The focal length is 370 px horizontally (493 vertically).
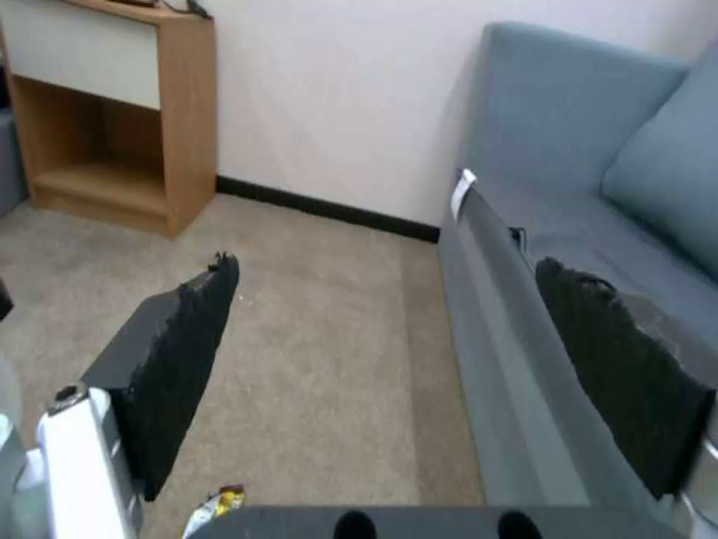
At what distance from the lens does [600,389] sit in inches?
3.73

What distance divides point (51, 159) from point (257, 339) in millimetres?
792

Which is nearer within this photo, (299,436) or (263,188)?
(299,436)

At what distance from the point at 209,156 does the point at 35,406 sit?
77.8cm

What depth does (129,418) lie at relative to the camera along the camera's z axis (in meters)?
0.071

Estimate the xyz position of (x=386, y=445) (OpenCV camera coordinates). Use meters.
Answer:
(0.049, 0.245, 0.690)

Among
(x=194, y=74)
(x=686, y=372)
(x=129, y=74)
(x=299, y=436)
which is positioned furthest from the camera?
(x=194, y=74)

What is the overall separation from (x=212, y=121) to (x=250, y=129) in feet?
0.416

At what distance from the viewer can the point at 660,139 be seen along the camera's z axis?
2.906 feet

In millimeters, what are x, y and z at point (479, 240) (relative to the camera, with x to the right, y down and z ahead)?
(260, -51, 799)

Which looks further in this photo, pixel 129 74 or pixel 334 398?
pixel 129 74

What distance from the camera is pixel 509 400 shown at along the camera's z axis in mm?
566

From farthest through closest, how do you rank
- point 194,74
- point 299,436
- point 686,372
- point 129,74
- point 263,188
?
point 263,188, point 194,74, point 129,74, point 299,436, point 686,372

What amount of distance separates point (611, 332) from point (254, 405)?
68.6 centimetres

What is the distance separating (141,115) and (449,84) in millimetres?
1033

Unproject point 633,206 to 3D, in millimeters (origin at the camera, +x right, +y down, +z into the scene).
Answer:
(698, -125, 929)

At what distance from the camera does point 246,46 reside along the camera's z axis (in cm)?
118.8

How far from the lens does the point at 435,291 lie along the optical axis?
112.6 cm

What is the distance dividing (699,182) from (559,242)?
378mm

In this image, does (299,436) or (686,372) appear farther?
(299,436)

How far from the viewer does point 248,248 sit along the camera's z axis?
1.099 meters

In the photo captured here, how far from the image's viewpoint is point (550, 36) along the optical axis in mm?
1018

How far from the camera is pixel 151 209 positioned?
3.371 ft
